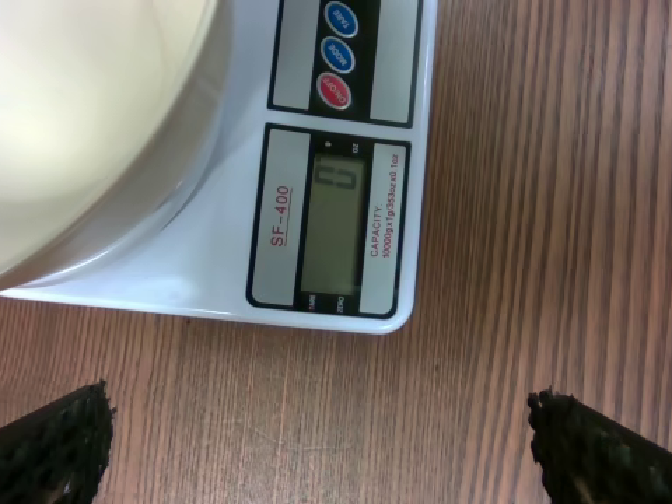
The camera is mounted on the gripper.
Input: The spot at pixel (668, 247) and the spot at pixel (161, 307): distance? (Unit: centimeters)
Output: around 20.1 cm
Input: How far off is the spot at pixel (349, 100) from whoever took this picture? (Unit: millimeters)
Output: around 171 mm
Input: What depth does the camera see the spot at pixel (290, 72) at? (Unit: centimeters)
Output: around 16.8 cm
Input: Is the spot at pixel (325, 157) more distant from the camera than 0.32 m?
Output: no
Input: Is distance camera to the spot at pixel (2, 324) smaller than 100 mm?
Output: no
